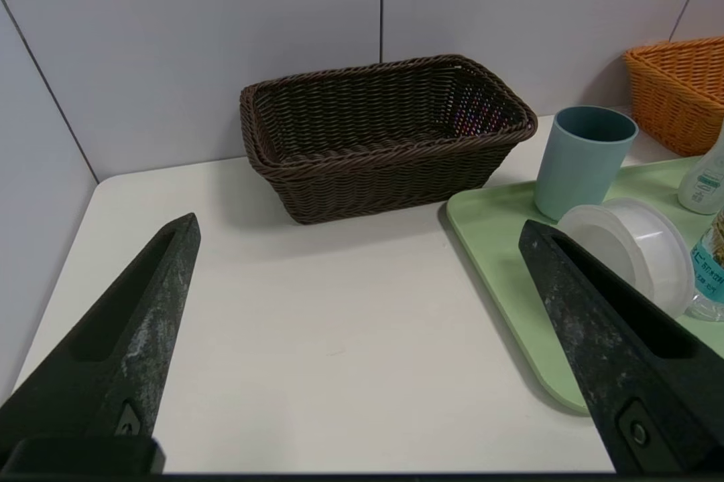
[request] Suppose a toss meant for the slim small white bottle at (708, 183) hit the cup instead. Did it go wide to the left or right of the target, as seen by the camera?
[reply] left
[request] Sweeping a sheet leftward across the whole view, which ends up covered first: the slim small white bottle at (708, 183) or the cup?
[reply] the slim small white bottle
